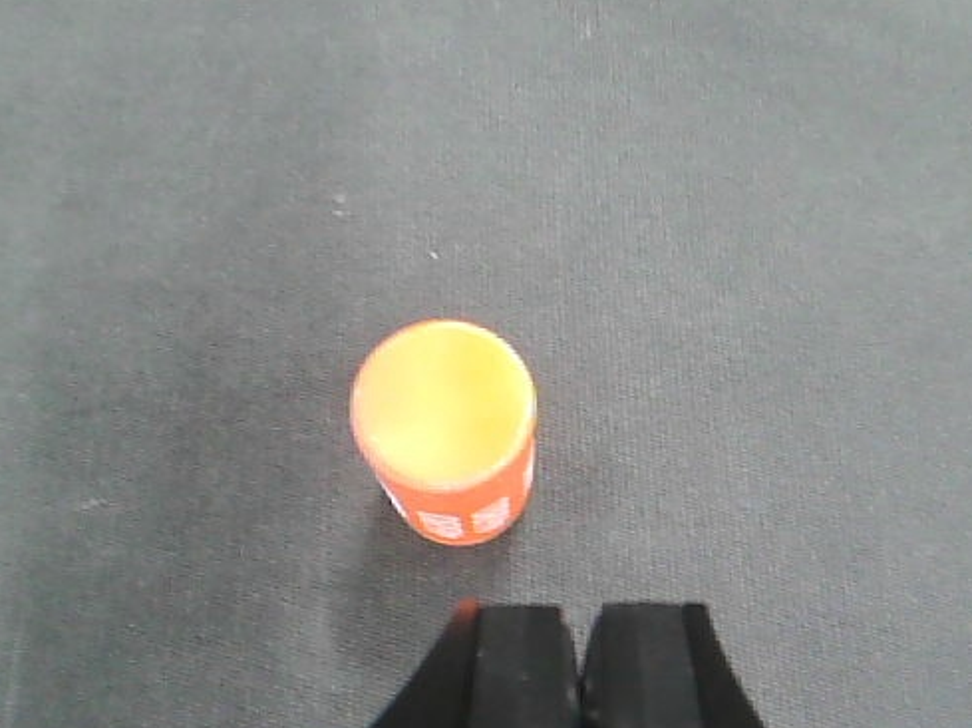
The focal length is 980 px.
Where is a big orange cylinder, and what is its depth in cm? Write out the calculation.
Position in the image: (442, 392)
Endpoints: (354, 432), (533, 432)
Size in pixels = 533 − 354 = 179 px
Real size ≈ 4.4 cm
Depth = focal length × real size / size in pixels = 980 × 4.4 / 179 = 24.1 cm
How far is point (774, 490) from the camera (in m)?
0.319
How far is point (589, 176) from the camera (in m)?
0.352
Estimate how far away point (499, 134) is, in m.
0.356
